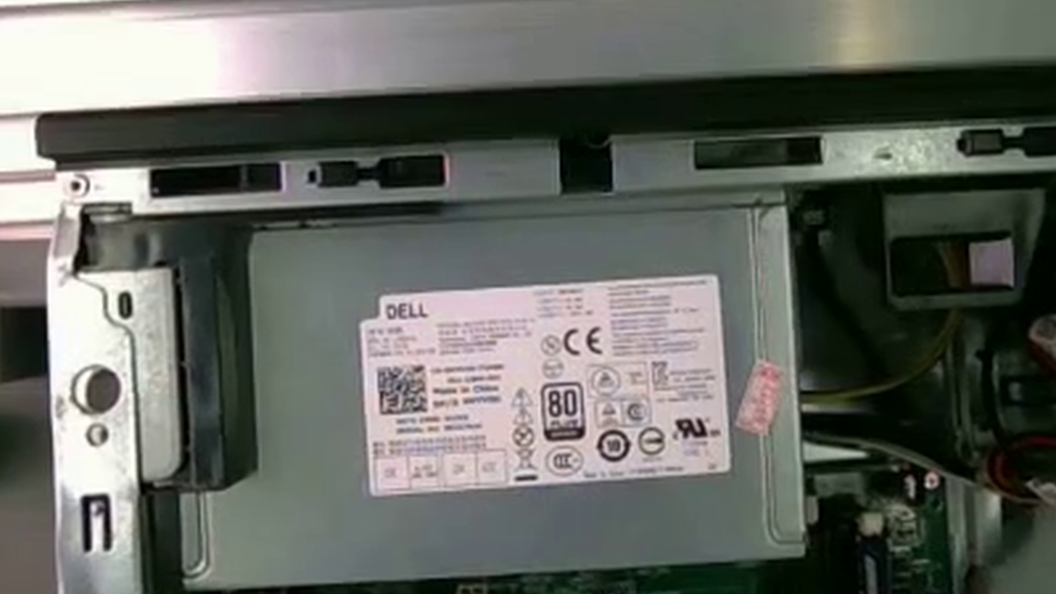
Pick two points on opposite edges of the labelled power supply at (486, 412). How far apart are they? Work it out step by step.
Real size: about 7.7 cm
Endpoints: (475, 209), (495, 570)
Apparent size = sqrt((495 - 475)^2 + (570 - 209)^2) = 362 px
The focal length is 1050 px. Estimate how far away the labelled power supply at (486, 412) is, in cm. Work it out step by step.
Depth = focal length * real size / apparent size = 1050 * 7.7 / 362 = 22.3 cm
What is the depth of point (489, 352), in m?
0.22
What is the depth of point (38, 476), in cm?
37.1
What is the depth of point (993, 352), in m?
0.37
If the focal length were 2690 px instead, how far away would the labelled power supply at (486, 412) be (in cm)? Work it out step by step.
Depth = focal length * real size / apparent size = 2690 * 7.7 / 362 = 57.2 cm
